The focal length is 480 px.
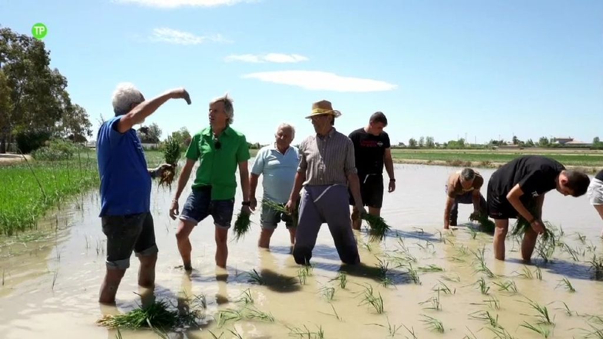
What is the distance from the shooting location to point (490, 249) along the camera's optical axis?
5.99m

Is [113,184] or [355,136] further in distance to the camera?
[355,136]

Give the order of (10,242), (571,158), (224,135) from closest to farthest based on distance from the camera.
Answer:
1. (224,135)
2. (10,242)
3. (571,158)

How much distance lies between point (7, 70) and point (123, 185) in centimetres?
4023

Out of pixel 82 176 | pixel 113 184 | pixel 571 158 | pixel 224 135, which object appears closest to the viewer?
pixel 113 184

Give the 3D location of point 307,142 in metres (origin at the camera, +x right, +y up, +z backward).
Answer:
(0.07, 0.29, -5.06)

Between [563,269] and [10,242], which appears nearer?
[563,269]

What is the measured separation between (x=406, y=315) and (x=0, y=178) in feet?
42.7

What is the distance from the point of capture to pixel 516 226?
5.32 meters

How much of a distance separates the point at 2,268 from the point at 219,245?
7.06ft

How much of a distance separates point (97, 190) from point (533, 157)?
11.3 metres

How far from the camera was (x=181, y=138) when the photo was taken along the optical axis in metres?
6.85

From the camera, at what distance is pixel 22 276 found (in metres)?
4.46

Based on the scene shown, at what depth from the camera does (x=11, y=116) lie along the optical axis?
123 ft

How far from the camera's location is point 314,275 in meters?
4.74

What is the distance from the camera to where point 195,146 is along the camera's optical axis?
4504 millimetres

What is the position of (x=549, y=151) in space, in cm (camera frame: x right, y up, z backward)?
(2646, 191, -5122)

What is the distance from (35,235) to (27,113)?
1532 inches

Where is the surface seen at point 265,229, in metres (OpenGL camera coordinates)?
(-0.44, -0.73, -5.87)

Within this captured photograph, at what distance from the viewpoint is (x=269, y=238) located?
6062mm

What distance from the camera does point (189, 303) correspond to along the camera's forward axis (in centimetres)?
380

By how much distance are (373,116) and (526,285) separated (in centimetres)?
317

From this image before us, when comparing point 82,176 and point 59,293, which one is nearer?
point 59,293
